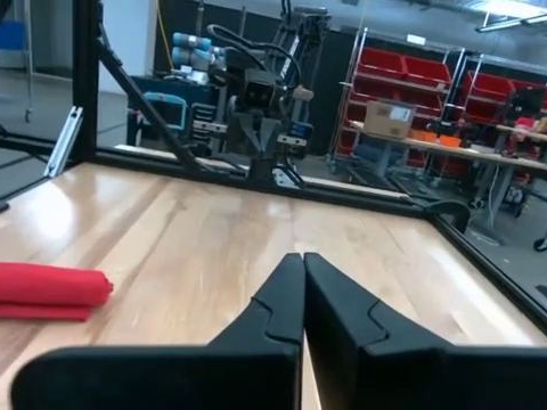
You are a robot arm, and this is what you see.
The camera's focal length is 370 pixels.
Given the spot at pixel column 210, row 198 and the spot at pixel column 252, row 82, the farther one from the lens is the spot at pixel column 210, row 198.
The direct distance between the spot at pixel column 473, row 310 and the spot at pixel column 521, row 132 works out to 343 cm.
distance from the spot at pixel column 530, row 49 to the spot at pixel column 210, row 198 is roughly 466 cm
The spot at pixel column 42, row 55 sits 398 cm from the camera.
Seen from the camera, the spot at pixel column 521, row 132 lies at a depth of 322 cm.
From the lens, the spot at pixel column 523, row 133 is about 321 cm away.
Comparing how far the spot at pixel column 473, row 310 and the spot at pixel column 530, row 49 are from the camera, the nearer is the spot at pixel column 473, row 310.
